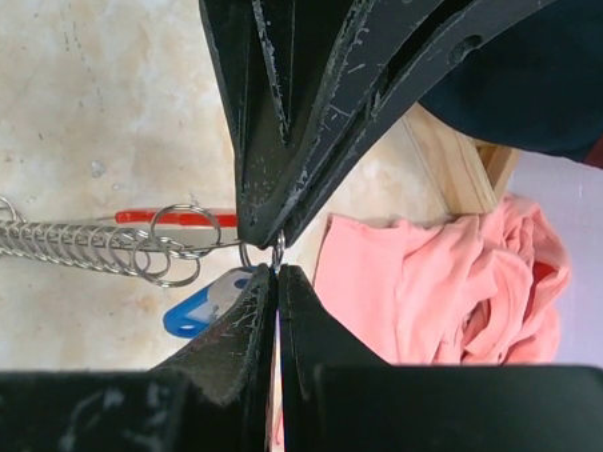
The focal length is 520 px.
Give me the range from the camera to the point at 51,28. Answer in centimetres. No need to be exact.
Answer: Its depth is about 26 cm.
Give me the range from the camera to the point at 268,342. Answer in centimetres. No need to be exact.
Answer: The camera is 9 cm from the point at 268,342.
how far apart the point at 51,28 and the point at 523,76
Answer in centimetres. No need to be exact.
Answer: Approximately 31 cm.
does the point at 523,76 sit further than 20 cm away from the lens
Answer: yes
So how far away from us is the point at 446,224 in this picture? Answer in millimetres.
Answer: Looks like 533 mm.
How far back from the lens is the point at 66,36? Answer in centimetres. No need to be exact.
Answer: It's about 27 cm away.
